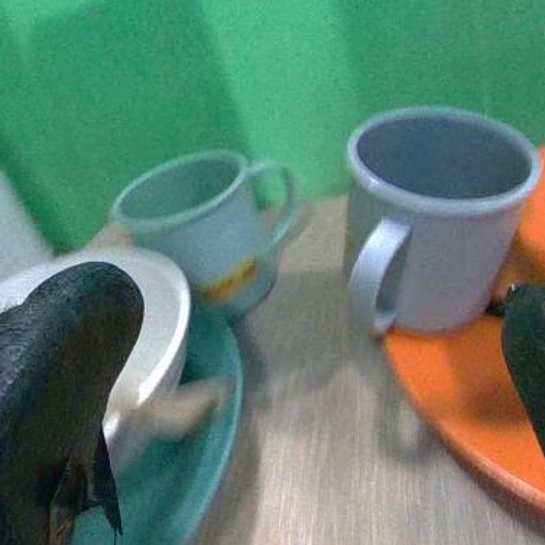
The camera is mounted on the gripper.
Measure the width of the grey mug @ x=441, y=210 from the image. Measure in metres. 0.071 metres
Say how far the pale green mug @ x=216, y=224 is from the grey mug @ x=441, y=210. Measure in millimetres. 133 millimetres
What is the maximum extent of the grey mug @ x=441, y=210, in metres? 0.107 metres
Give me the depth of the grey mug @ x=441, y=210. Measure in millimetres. 224 millimetres
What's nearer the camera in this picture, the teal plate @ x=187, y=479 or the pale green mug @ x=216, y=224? the teal plate
